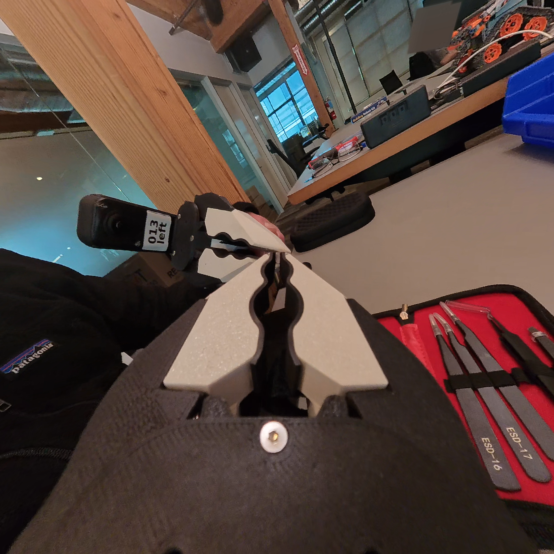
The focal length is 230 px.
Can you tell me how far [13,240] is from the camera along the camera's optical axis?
200.8 centimetres

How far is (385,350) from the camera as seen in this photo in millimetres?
74

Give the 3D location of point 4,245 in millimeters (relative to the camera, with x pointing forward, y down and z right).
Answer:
(1968, -270, -2305)

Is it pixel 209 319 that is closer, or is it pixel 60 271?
pixel 209 319

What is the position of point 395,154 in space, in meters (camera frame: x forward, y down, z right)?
(0.534, -0.282, 0.271)

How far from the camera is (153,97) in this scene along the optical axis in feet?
1.64

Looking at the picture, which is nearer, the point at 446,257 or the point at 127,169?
the point at 446,257

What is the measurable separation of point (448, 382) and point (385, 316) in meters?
0.09

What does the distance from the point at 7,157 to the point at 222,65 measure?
3761 mm

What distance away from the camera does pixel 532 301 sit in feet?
0.60

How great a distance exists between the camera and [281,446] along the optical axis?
5.2cm

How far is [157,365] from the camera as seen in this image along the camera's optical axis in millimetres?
68

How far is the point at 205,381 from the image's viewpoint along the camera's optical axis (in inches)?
2.52

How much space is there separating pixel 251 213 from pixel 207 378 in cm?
18.3

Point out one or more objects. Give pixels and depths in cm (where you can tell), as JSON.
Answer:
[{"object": "case", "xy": [389, 323]}, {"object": "grey table", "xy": [449, 224], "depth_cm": 32.4}]

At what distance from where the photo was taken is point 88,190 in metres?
2.54

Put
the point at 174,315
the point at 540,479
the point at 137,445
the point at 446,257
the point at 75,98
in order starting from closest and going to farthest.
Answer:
the point at 137,445 < the point at 540,479 < the point at 446,257 < the point at 174,315 < the point at 75,98

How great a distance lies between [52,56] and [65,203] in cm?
264.2
